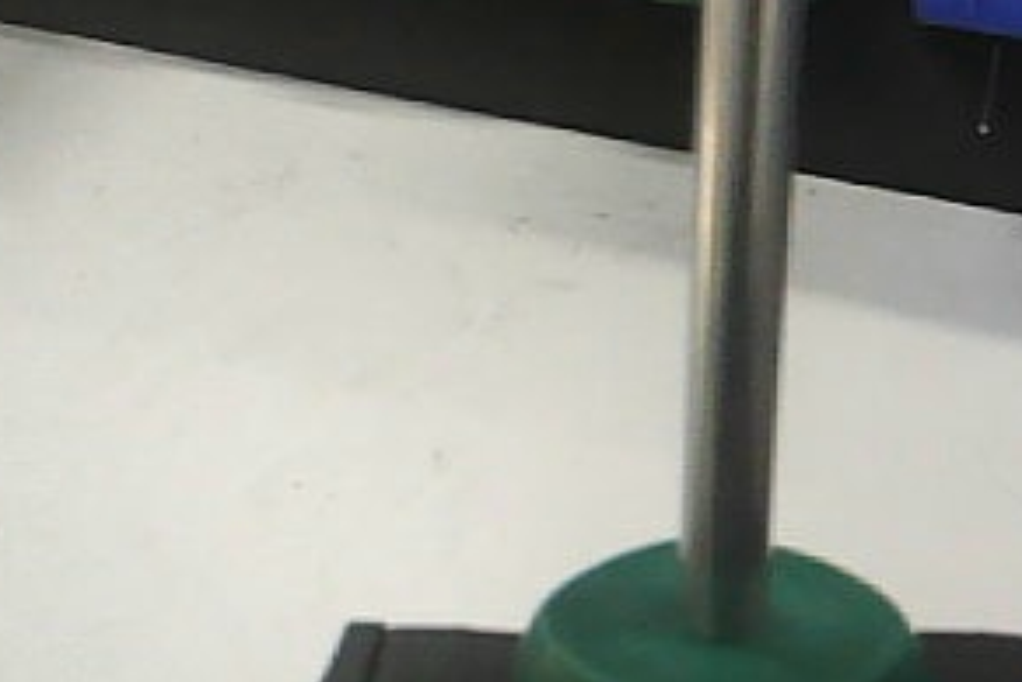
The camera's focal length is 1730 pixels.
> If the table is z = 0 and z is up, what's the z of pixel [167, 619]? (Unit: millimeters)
0 millimeters.
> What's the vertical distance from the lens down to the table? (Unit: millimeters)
483 millimeters.
